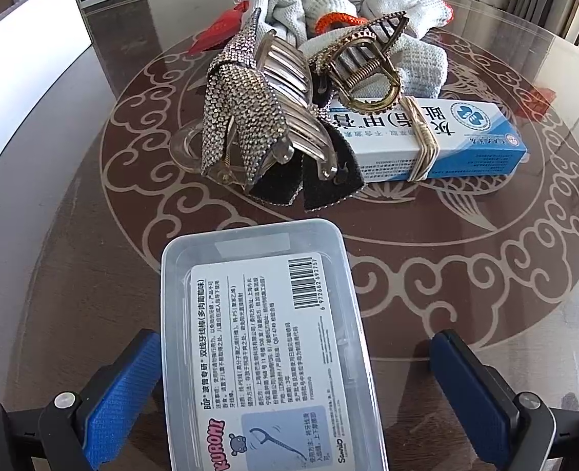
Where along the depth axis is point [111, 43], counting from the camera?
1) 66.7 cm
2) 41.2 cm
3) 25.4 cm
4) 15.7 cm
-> 3
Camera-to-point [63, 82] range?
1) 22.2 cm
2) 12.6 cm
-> 1
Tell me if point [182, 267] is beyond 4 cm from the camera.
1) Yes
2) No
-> 1
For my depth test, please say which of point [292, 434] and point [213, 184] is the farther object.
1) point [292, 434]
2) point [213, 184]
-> 2
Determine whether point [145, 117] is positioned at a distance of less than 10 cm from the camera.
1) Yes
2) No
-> 2
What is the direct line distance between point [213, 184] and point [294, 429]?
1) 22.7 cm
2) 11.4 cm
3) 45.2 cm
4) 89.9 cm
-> 2
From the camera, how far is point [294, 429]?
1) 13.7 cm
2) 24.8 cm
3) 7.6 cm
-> 3
